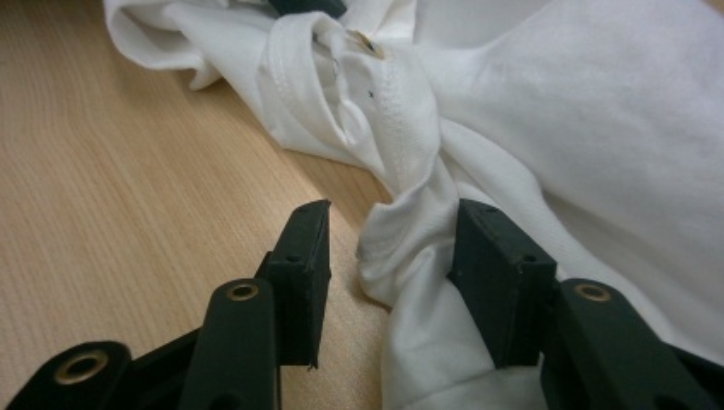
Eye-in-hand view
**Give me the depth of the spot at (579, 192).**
around 0.104 metres

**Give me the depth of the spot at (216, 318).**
around 0.060 metres

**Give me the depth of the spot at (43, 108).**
around 0.143 metres

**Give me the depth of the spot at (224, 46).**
around 0.125 metres

